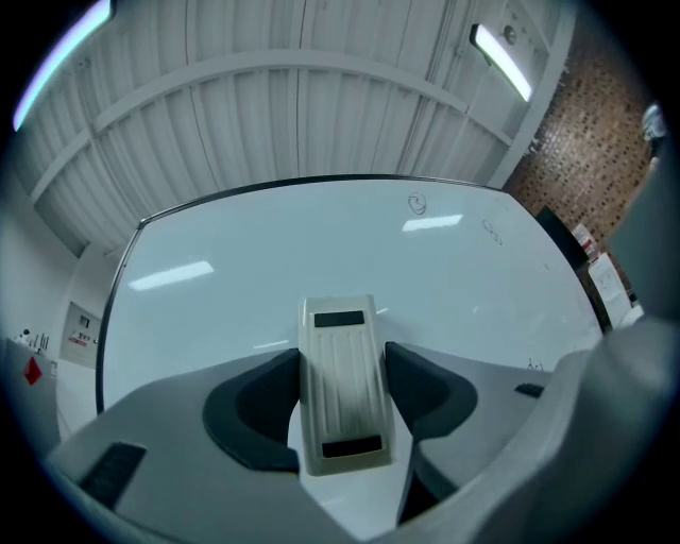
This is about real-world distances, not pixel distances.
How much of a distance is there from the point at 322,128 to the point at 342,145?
0.221 m

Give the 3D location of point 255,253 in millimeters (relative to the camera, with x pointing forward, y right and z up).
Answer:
(158, -91, 19)

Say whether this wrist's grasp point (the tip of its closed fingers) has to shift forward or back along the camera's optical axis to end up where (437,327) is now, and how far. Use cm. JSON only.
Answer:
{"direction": "forward", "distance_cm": 2.5}

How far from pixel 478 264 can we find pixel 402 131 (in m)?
1.584

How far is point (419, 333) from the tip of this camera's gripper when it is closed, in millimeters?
66

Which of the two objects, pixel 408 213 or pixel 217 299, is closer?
pixel 217 299

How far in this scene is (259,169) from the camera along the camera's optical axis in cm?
105.1

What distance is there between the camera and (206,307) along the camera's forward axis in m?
0.120

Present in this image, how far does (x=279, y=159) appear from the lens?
1057 millimetres

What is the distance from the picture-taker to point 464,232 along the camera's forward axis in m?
0.226

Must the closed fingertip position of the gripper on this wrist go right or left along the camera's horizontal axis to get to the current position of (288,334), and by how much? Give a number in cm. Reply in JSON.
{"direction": "left", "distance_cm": 5.0}

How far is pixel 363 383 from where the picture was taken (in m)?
0.077

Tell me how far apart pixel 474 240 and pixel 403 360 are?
0.840 feet

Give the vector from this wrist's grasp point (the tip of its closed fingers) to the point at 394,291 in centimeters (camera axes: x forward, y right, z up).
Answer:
(4.2, 4.5, 3.4)

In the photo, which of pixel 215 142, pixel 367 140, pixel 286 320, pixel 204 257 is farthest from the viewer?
pixel 367 140

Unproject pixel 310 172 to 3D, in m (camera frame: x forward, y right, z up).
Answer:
(1.236, -0.257, 0.849)

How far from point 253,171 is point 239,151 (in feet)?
0.627

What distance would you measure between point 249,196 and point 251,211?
4.6 centimetres

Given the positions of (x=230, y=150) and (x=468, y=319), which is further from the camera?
(x=230, y=150)

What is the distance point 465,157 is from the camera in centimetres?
143.6

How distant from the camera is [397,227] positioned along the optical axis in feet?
0.677

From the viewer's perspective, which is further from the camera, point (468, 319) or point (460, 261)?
point (460, 261)

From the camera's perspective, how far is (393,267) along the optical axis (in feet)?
0.553

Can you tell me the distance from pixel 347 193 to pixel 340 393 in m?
0.252

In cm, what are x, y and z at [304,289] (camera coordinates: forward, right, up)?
(14.3, -3.3, -1.6)

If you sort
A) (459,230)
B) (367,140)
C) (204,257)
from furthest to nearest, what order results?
(367,140)
(459,230)
(204,257)

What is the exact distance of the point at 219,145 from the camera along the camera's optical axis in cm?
77.6
